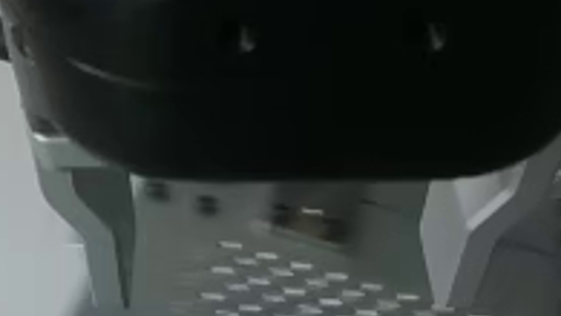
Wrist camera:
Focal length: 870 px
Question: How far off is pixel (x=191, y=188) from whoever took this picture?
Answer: ~50 centimeters

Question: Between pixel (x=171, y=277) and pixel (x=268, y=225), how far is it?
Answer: ~7 centimeters

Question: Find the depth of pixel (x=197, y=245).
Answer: ~47 centimeters

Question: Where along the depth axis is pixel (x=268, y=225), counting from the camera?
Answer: ~49 centimeters

